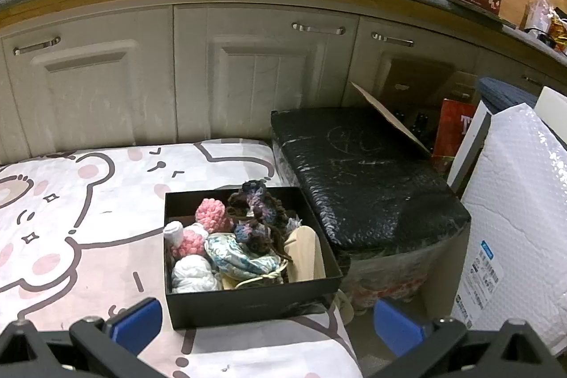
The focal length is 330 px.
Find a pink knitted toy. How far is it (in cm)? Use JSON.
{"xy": [210, 214], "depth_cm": 44.1}
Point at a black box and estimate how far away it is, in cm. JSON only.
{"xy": [269, 302], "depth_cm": 36.3}
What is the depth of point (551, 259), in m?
0.270
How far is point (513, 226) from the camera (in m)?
0.346
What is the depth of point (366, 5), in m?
0.507
